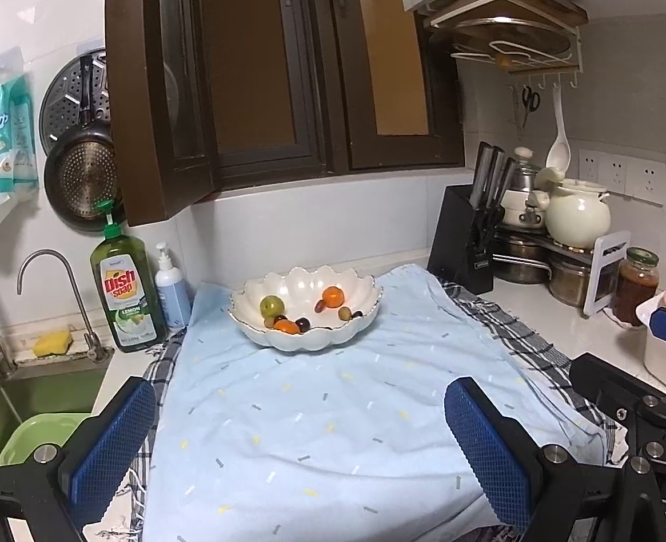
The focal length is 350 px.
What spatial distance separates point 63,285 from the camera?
0.61 meters

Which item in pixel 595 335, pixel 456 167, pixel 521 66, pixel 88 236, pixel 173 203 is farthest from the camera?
pixel 456 167

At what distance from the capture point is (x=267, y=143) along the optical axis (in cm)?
82.2

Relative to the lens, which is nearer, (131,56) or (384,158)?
(131,56)

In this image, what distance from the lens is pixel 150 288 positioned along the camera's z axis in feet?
1.96

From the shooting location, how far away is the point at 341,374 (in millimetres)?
516

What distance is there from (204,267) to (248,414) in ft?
1.24

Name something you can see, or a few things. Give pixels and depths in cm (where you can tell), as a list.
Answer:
- white scalloped bowl [307, 311]
- light blue cloth [322, 440]: 39.1 cm

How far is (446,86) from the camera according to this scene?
83.4 centimetres

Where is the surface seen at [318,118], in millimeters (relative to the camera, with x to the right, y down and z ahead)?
(-31, -378, 815)

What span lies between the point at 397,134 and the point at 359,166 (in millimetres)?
140

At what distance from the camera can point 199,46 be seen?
0.60m

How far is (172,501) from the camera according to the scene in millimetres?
292

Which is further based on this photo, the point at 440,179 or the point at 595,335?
the point at 440,179

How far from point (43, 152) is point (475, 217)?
35.19 inches

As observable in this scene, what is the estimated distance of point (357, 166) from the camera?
0.82 m

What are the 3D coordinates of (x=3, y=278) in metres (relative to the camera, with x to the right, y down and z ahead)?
(-0.754, 0.012, 0.542)

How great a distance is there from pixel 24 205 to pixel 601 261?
1182mm
